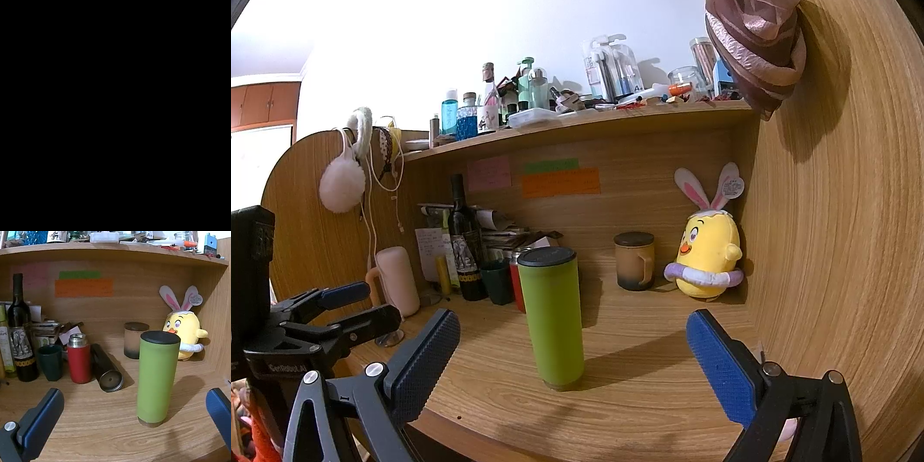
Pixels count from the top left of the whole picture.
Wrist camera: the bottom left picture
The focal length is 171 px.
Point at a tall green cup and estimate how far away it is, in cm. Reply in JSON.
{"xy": [155, 377], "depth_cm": 26.6}
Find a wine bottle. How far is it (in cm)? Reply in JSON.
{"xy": [21, 334], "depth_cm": 36.5}
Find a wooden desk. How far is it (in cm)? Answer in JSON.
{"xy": [93, 437], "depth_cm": 27.1}
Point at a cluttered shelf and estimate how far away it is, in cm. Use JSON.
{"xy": [102, 250], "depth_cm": 36.3}
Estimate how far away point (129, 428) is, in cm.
30.3
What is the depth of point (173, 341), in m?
0.251
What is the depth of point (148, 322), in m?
0.675
